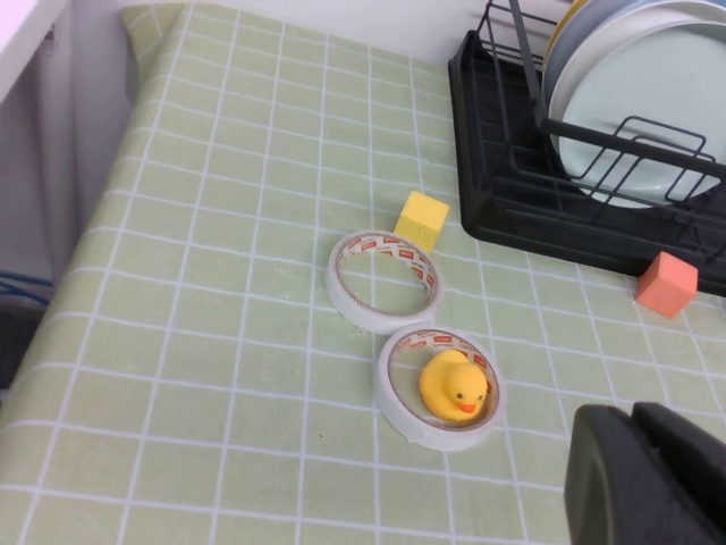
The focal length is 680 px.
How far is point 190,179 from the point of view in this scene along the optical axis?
575 mm

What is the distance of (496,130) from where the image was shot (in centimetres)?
71.4

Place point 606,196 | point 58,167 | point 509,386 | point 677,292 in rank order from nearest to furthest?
point 509,386
point 677,292
point 606,196
point 58,167

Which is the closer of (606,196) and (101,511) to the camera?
(101,511)

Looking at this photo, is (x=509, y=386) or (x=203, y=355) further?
(x=509, y=386)

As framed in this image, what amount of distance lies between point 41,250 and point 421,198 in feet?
2.79

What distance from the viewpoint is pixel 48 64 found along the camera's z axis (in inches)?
31.61

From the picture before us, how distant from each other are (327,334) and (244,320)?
0.200 ft

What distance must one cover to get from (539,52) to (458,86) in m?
0.13

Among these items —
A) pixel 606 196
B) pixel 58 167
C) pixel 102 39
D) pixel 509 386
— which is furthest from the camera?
pixel 58 167

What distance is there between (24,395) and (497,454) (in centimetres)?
30.7

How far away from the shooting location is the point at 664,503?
3.20 inches

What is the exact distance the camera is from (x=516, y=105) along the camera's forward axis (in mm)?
766

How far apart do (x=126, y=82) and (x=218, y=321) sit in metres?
0.51

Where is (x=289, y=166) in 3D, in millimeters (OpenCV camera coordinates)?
(-63, -105, 621)

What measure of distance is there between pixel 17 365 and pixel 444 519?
1078 millimetres

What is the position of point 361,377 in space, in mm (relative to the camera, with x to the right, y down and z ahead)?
(2, 68, 486)

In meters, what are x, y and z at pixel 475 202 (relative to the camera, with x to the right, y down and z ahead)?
(0.105, -0.071, 0.614)

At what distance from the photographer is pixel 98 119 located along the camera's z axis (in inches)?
35.99

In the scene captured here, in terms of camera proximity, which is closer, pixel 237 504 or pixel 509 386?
pixel 237 504

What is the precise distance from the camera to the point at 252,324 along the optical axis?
1.616ft

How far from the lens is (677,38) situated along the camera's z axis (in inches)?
24.05

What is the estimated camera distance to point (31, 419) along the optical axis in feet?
1.33
